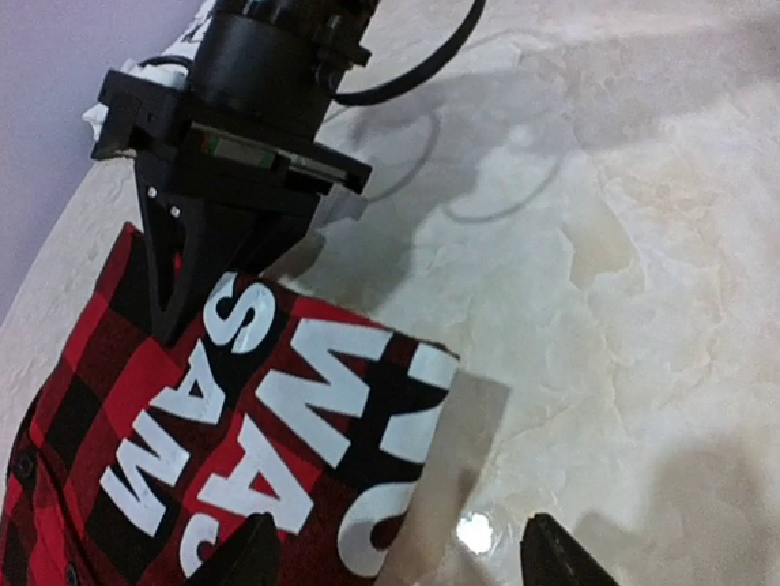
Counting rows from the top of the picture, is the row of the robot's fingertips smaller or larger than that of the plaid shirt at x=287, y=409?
Larger.
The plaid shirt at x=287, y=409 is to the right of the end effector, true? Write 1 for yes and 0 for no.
0
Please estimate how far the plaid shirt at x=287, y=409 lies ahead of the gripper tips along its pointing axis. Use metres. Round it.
0.05 m.
